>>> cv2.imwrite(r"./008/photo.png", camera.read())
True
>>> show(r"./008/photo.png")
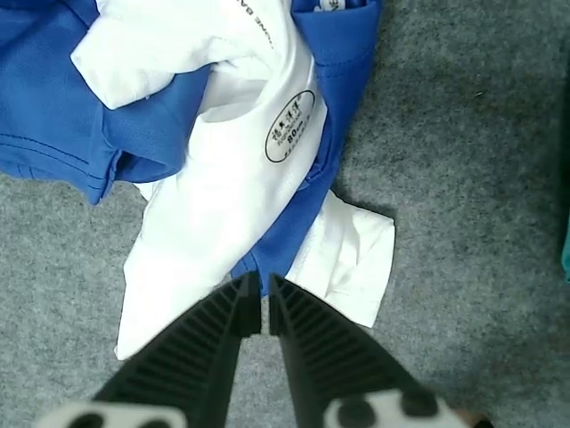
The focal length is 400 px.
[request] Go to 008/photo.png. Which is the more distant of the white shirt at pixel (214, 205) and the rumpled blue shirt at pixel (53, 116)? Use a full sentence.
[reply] Looking at the white shirt at pixel (214, 205) and the rumpled blue shirt at pixel (53, 116), the one further back is the rumpled blue shirt.
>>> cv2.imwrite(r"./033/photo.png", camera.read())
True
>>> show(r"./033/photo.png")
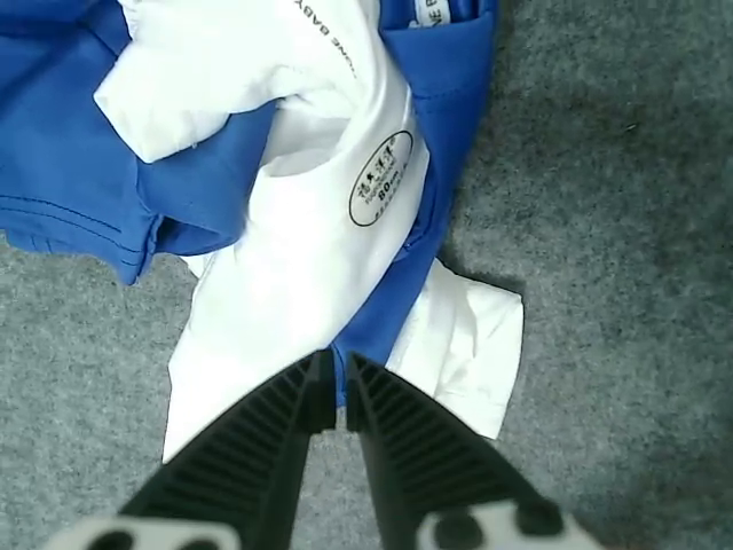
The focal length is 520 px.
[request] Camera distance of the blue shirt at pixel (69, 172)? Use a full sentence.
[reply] The depth at the blue shirt at pixel (69, 172) is 21.3 centimeters.
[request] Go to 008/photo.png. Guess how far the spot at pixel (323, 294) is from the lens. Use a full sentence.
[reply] From the lens, the spot at pixel (323, 294) is about 21.5 centimeters away.
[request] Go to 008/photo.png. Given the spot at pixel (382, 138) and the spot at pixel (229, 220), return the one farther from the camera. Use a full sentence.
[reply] Between the spot at pixel (382, 138) and the spot at pixel (229, 220), the more distant from the lens is the spot at pixel (382, 138).
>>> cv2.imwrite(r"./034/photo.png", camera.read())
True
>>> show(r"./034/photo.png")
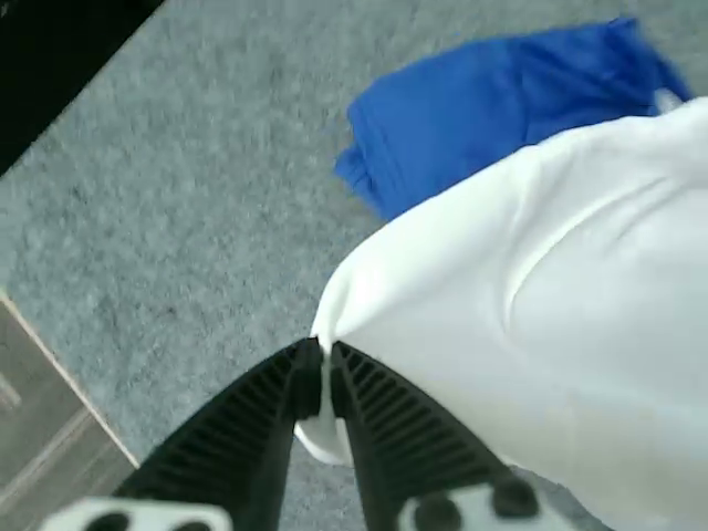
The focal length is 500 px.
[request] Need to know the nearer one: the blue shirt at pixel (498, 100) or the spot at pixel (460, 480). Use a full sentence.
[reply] Weighing the blue shirt at pixel (498, 100) against the spot at pixel (460, 480) for camera distance, the nearer is the spot at pixel (460, 480).
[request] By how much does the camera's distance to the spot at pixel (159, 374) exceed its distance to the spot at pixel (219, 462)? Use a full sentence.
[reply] The depth of the spot at pixel (159, 374) exceeds that of the spot at pixel (219, 462) by 21.7 centimeters.
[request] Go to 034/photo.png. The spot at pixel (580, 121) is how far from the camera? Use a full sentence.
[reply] The spot at pixel (580, 121) sits 26.2 centimeters from the camera.
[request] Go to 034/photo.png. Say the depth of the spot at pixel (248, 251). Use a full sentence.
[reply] Measured from the camera, the spot at pixel (248, 251) is 30.6 centimeters away.
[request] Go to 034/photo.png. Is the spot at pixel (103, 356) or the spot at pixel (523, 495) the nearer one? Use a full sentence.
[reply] Depth-wise, of the spot at pixel (103, 356) and the spot at pixel (523, 495), the nearer is the spot at pixel (523, 495).
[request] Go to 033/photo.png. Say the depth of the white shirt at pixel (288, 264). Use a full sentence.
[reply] As far as I can tell, the white shirt at pixel (288, 264) is 16.8 centimeters from the camera.
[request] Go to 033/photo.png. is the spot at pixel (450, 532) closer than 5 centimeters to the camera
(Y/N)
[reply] N.
